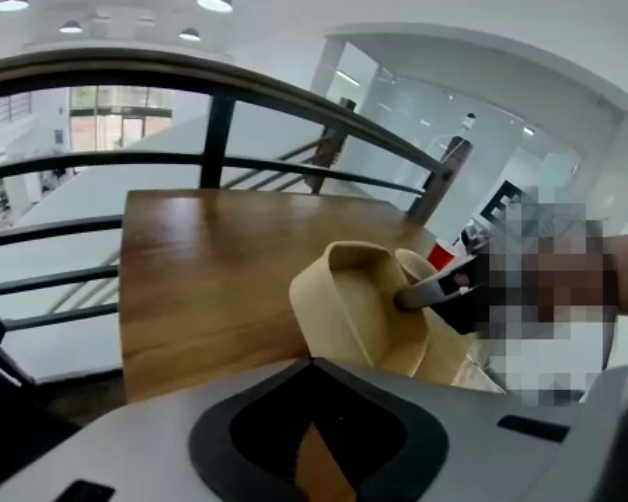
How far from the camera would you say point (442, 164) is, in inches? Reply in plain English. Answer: The camera sees point (442, 164) at a depth of 50.6 inches.
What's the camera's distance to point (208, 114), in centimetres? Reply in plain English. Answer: The distance from the camera to point (208, 114) is 43.5 centimetres.
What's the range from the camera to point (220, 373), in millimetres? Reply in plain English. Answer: Point (220, 373) is at a depth of 185 millimetres.
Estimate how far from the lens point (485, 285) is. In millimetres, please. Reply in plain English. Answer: From the lens, point (485, 285) is about 175 millimetres away.
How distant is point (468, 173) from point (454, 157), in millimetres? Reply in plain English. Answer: distance from point (454, 157) to point (468, 173) is roughly 1878 millimetres
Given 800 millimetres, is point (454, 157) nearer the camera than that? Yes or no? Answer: no
